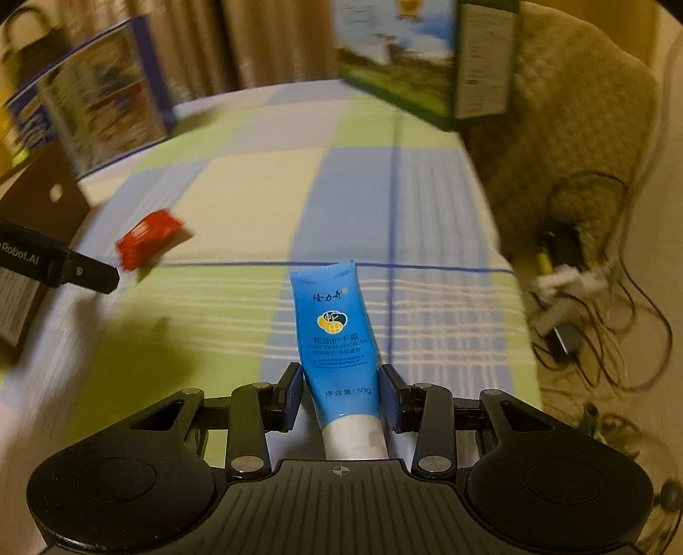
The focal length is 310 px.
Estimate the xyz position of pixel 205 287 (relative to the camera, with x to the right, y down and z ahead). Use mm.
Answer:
(-102, -6, 227)

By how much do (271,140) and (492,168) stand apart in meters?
0.403

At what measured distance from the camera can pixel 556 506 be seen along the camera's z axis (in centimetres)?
3.8

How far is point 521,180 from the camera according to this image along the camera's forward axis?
0.523 metres

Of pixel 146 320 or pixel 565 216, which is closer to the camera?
pixel 146 320

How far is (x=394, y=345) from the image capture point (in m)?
0.186

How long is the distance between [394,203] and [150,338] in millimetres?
224

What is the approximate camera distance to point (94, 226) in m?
0.302

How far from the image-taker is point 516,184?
0.530 meters

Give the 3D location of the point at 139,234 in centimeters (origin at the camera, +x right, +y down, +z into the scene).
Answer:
(-17.9, -5.4, 23.9)

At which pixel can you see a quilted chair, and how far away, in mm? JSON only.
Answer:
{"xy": [576, 128], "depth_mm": 414}

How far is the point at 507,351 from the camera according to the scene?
0.575 feet

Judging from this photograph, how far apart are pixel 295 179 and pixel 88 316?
0.239m

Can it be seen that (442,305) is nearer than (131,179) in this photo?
Yes

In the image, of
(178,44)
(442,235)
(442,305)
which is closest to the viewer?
(442,305)

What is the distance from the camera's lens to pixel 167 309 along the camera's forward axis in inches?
8.57

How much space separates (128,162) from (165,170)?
0.127 m

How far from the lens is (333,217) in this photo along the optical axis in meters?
0.259

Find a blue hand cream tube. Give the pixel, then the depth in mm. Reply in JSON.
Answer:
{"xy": [334, 336], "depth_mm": 157}
